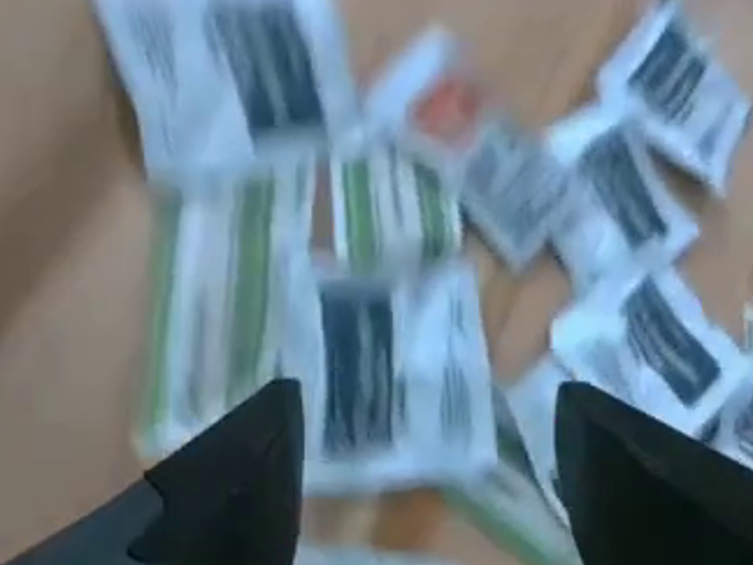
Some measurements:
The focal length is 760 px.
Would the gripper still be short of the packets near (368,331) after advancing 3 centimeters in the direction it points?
Yes

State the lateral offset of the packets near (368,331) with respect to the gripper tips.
Roughly 1.1 centimeters to the left for the packets near (368,331).

